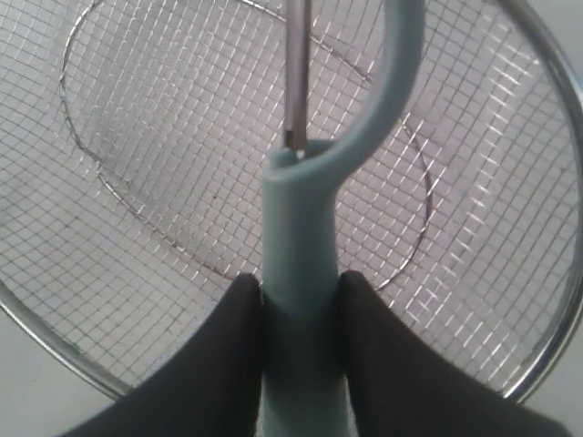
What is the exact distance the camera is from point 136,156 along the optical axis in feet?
0.78

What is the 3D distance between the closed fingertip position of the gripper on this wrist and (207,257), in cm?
12.1

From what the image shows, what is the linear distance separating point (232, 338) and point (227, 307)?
1.1 cm

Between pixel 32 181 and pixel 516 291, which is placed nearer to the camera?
pixel 516 291

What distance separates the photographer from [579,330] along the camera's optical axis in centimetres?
19.3

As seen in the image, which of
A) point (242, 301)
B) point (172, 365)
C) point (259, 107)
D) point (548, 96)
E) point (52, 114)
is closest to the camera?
point (172, 365)

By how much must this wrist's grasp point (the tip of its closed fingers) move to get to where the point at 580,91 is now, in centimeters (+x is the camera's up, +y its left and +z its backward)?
(6.5, -8.3, -1.2)

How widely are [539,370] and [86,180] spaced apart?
223 millimetres

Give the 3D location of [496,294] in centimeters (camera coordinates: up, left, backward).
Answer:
(-4.2, -9.0, -20.0)

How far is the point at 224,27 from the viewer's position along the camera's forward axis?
21.8 cm

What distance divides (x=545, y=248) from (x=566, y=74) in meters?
0.09

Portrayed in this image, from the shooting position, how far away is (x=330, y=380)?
102 mm

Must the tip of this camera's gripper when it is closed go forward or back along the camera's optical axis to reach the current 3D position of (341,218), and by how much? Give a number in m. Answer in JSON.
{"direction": "forward", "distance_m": 0.091}

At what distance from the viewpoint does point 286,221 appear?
0.326ft

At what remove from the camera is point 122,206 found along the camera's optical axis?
24.0cm

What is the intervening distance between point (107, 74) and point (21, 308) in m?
0.12

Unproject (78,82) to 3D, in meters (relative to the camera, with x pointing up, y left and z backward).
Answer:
(0.062, 0.112, -0.240)

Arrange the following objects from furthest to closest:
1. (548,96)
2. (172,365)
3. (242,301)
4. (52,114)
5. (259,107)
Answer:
1. (52,114)
2. (259,107)
3. (548,96)
4. (242,301)
5. (172,365)

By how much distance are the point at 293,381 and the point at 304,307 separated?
17 mm

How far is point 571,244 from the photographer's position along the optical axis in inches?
7.52

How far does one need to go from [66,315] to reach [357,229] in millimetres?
171

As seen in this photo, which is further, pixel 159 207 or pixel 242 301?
pixel 159 207

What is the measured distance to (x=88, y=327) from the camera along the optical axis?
253mm

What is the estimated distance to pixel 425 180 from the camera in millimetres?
201

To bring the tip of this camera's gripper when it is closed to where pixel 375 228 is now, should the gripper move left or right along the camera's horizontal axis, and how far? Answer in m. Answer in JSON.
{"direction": "right", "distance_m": 0.038}

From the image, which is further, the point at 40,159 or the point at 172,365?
the point at 40,159

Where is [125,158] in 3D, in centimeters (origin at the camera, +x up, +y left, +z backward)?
(2.1, 8.7, -23.8)
